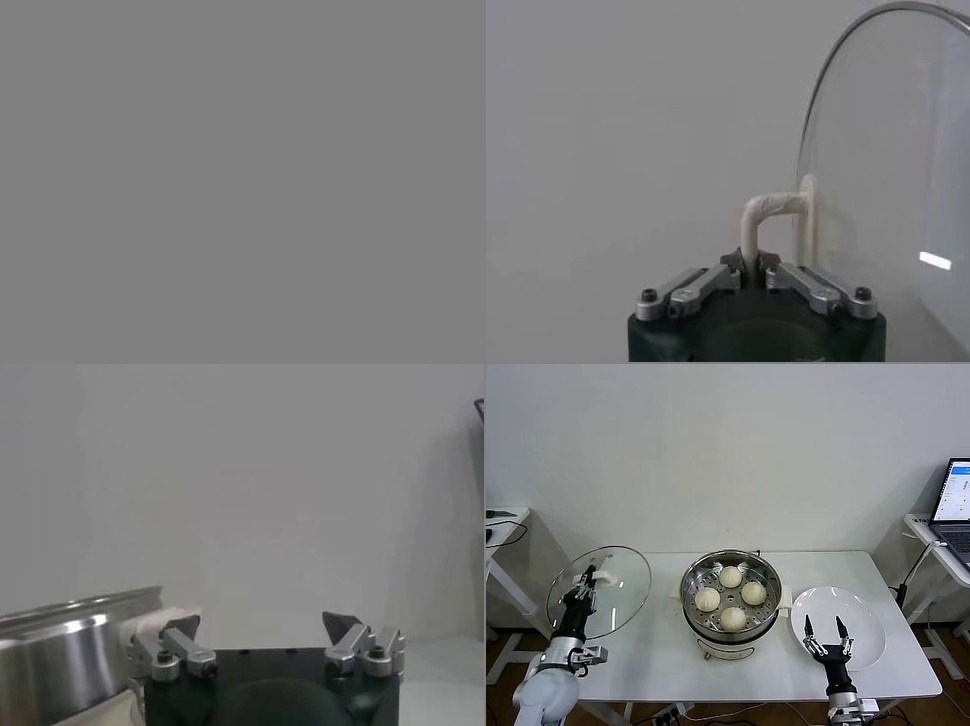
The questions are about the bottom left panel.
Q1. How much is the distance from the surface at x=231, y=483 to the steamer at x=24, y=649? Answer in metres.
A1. 0.499 metres

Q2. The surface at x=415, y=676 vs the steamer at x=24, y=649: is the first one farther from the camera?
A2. yes

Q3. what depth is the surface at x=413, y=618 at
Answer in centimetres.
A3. 62.2 centimetres

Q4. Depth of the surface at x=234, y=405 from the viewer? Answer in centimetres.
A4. 66.1 centimetres

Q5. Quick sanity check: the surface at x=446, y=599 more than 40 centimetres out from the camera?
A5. yes

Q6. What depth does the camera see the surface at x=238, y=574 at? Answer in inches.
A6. 25.7 inches

